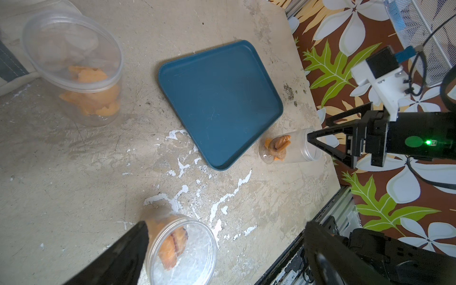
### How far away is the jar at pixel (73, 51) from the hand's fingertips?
18cm

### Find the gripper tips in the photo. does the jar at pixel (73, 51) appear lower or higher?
higher

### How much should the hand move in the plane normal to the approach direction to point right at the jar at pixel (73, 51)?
13cm to the left; 9cm up

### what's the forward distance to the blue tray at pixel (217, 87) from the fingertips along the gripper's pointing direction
31cm

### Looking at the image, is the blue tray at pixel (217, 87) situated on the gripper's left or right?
left

